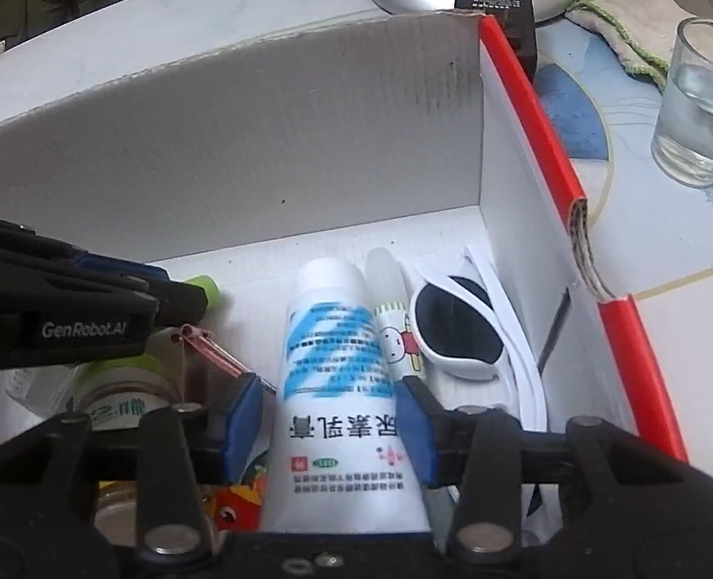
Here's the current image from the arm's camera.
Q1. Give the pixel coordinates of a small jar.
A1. (122, 397)

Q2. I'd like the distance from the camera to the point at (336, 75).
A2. Estimated at 19.3 cm.

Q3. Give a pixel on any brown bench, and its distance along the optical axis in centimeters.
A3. I can't tell, because I don't see any brown bench.

